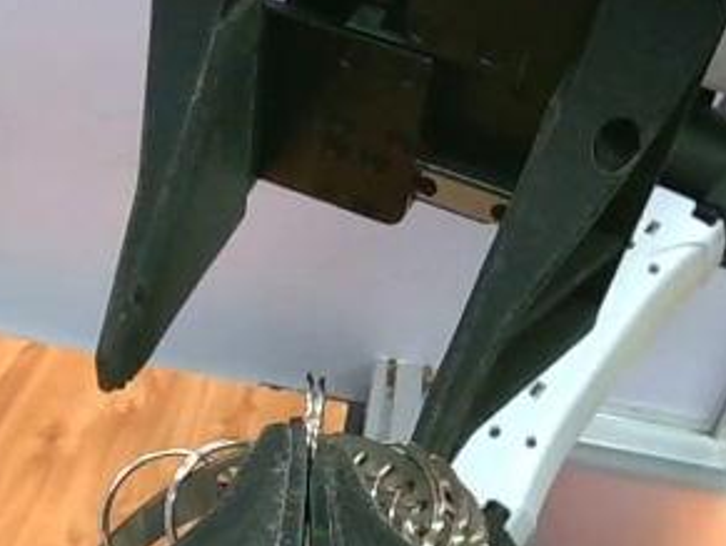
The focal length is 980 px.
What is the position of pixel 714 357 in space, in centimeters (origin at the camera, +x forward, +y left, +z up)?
(78.3, -27.8, -6.8)

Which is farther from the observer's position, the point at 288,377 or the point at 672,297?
the point at 288,377

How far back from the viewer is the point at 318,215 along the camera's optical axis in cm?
76.4

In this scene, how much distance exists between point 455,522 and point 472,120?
0.316 feet

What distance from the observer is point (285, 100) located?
23.2cm

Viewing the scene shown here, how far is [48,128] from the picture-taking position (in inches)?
29.19

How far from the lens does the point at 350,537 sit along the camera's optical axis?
0.099m

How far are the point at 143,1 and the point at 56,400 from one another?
0.966 ft

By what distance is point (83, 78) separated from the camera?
0.720m

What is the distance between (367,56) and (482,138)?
33mm

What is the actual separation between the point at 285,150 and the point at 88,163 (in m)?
0.550

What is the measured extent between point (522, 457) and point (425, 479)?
1.019ft

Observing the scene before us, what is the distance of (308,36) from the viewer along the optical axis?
218mm

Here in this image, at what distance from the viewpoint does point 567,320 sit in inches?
8.85

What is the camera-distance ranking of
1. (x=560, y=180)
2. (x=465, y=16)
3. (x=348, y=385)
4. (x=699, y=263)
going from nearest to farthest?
(x=560, y=180) < (x=465, y=16) < (x=699, y=263) < (x=348, y=385)

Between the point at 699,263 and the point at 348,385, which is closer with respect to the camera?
the point at 699,263

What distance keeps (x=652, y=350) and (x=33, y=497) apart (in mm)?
485

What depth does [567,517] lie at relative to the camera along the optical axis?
27.42 inches

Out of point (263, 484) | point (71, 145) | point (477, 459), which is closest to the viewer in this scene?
point (263, 484)

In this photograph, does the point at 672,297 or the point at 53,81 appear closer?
the point at 672,297

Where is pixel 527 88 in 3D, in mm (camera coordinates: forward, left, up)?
(207, -34, 38)

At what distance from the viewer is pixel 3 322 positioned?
0.834 meters

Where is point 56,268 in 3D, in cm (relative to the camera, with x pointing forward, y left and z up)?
(80.3, 25.6, 0.4)
